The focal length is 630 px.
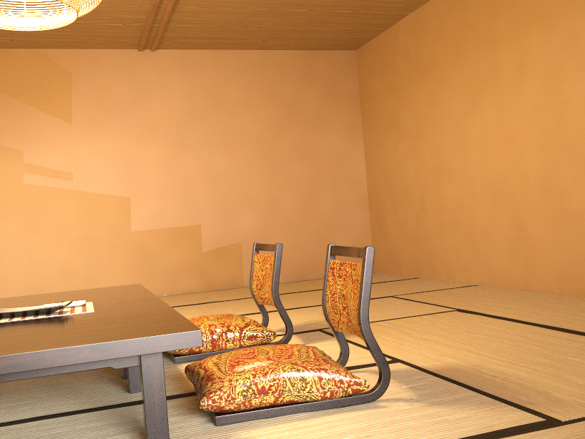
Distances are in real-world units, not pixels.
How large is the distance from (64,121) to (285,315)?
12.6 feet

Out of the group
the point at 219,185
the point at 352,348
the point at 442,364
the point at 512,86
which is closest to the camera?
the point at 442,364

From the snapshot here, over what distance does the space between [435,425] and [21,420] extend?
1498 mm

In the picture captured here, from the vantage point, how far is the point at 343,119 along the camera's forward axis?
7.05 m

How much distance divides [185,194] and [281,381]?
14.8 ft

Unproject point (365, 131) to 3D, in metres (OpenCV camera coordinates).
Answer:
(0.81, -0.97, 7.04)

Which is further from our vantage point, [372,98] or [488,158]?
[372,98]

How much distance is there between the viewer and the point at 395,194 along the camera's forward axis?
256 inches

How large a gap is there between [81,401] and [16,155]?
13.4ft

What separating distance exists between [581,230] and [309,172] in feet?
10.7

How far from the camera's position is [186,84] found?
6491 mm

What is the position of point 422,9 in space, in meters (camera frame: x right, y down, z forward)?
(1.17, -1.90, 5.75)

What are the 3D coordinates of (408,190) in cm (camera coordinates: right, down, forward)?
(114, -28, 624)

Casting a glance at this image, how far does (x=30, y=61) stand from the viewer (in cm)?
602

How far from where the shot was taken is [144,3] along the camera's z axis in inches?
200

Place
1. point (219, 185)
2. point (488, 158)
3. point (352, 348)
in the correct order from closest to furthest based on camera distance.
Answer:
point (352, 348) → point (488, 158) → point (219, 185)

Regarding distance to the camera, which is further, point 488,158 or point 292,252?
point 292,252

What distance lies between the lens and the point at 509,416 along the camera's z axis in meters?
1.98

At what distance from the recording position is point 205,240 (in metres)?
6.51

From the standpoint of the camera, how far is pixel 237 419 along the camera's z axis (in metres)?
2.11

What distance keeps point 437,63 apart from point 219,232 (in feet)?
8.88

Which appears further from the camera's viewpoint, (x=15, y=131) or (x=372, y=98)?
(x=372, y=98)

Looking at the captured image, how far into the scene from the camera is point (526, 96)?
455 cm
